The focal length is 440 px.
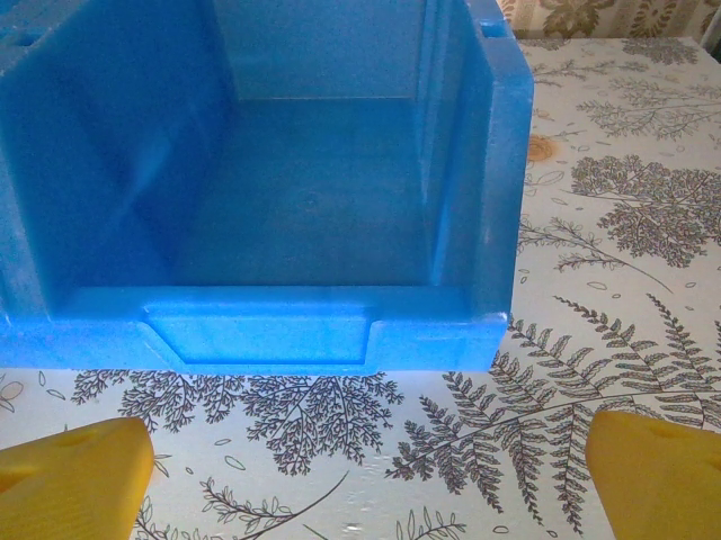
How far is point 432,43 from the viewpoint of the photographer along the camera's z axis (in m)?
0.229

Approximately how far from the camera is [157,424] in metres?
0.169

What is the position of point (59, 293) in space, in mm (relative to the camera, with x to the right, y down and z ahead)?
(-95, 7, 136)

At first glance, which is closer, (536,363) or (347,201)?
(536,363)

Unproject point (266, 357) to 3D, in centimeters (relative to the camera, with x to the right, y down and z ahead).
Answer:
(-3.3, 3.0, 15.0)

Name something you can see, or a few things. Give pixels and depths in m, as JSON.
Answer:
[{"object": "blue bin", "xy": [282, 191], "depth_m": 0.253}]

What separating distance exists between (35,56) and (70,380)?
12.5 cm

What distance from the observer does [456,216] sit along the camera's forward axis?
0.505 ft

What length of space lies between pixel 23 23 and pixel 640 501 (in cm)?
20.8

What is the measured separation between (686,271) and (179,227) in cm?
25.2

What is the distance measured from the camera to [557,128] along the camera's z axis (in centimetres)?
29.2

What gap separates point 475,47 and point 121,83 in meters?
0.138

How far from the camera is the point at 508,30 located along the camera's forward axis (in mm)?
129

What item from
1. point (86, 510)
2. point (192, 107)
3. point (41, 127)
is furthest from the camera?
point (192, 107)

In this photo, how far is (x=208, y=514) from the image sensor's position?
0.149m

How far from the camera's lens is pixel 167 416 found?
0.563 feet

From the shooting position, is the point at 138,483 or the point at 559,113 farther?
the point at 559,113

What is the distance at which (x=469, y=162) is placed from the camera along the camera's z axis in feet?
0.444
